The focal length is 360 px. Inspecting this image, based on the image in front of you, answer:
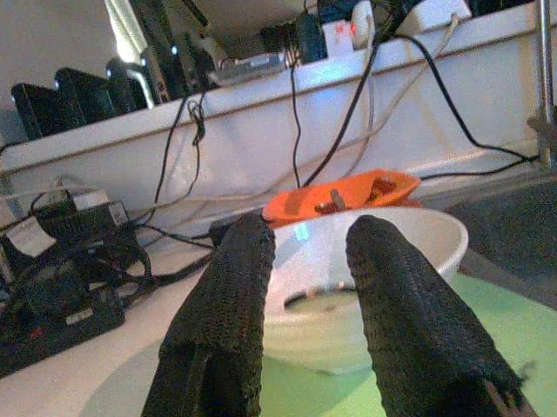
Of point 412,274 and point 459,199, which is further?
point 459,199

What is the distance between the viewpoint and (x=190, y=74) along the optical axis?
23.64 inches

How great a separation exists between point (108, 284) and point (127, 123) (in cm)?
27.1

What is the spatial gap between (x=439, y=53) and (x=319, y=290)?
439 millimetres

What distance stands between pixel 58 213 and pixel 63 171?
12.5cm

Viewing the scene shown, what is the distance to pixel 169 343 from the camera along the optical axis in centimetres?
6.3

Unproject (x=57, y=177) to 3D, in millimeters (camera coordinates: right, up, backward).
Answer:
(-405, 58, -629)

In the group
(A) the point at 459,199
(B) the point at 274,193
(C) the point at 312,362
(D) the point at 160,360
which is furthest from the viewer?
(B) the point at 274,193

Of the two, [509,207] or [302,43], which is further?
[302,43]

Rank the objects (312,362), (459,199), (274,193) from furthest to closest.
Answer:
(274,193) → (459,199) → (312,362)

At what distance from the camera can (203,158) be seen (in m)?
0.599

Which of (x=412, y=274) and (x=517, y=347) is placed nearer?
(x=412, y=274)

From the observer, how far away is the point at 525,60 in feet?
1.763

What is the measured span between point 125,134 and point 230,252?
1.905 ft

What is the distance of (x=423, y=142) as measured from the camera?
0.570 metres

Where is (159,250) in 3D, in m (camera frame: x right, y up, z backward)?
(-0.210, -0.071, -0.606)

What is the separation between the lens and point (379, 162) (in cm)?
58.1

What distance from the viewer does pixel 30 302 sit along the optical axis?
345mm

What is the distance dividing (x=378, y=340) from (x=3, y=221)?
2.369ft

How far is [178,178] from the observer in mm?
609

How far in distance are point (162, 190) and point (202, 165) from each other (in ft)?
0.282

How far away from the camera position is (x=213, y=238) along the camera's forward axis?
1.846ft

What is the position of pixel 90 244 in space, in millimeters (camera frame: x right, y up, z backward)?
(-278, -51, -511)
